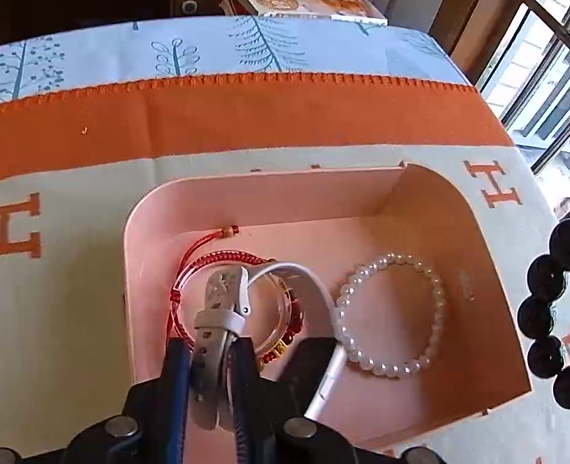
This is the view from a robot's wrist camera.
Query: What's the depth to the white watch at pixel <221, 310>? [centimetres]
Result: ~11.9 cm
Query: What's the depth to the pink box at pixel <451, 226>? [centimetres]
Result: ~21.2 cm
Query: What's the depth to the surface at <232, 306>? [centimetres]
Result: ~12.1 cm
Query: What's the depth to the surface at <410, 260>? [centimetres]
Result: ~22.8 cm
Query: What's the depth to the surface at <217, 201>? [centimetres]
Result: ~19.1 cm
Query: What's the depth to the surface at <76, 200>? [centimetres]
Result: ~20.5 cm
